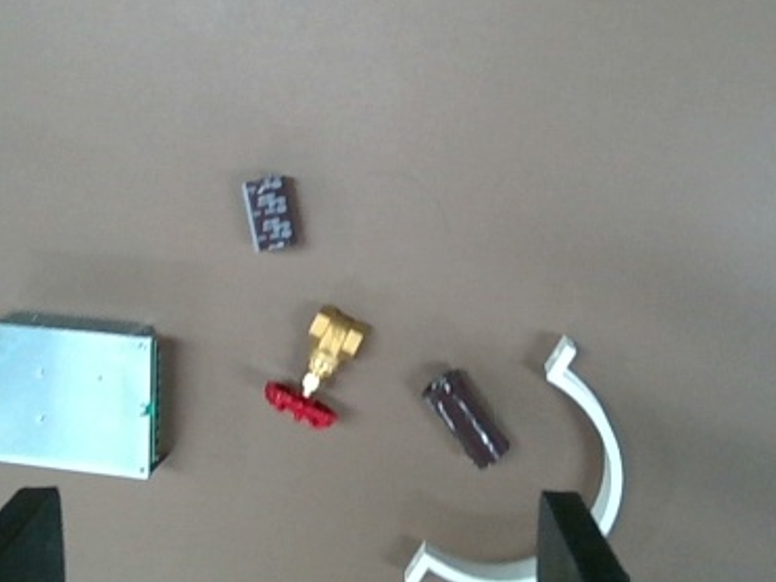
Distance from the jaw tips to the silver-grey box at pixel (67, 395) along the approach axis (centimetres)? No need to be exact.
38 centimeters.
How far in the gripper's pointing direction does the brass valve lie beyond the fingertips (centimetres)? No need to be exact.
36 centimeters.
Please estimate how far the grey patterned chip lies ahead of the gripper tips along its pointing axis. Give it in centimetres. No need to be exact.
37 centimeters.
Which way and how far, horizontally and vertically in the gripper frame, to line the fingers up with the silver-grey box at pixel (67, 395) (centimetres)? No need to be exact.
18 centimeters left and 8 centimeters down.
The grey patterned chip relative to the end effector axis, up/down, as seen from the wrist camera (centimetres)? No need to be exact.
4 centimeters up.
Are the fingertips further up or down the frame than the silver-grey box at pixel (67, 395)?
Down.
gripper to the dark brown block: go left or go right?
Right.
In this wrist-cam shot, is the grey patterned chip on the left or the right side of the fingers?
Left.
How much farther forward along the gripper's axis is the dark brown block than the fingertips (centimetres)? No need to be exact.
36 centimeters.
